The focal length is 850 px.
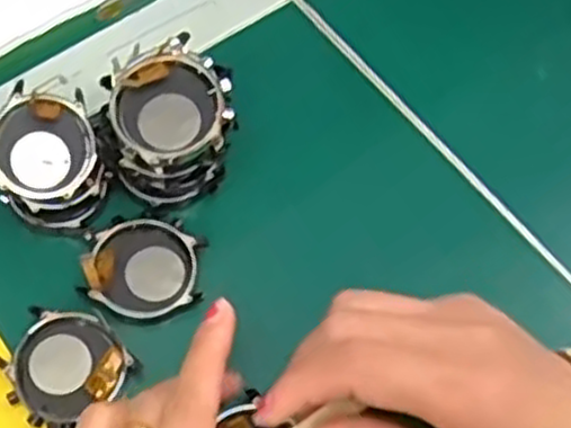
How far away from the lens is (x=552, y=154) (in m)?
0.62

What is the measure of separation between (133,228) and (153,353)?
0.06 meters

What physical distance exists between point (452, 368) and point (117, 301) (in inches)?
5.62

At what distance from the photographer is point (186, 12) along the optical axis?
1.407ft

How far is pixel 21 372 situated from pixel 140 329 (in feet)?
0.17

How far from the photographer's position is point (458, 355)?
27.2 cm

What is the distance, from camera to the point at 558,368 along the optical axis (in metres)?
0.30

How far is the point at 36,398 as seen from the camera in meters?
0.32

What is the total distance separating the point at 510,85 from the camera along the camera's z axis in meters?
0.62

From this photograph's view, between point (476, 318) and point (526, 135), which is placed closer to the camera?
point (476, 318)

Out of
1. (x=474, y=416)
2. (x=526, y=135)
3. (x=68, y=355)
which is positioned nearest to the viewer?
(x=474, y=416)

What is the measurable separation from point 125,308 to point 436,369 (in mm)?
136

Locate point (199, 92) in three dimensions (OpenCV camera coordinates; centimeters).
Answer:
(-3.5, -4.9, 34.1)

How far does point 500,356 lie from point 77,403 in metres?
0.16

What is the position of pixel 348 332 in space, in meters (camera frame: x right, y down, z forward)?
(0.020, 0.039, 0.283)

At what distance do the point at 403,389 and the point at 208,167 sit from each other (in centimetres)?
14.0

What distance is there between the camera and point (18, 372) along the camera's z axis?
0.32 m

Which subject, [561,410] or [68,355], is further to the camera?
[68,355]

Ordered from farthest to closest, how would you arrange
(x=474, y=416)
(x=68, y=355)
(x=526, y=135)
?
1. (x=526, y=135)
2. (x=68, y=355)
3. (x=474, y=416)

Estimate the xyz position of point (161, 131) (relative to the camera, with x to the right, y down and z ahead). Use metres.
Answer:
(-0.050, -0.033, 0.334)

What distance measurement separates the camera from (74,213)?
355mm

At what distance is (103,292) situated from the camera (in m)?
0.34
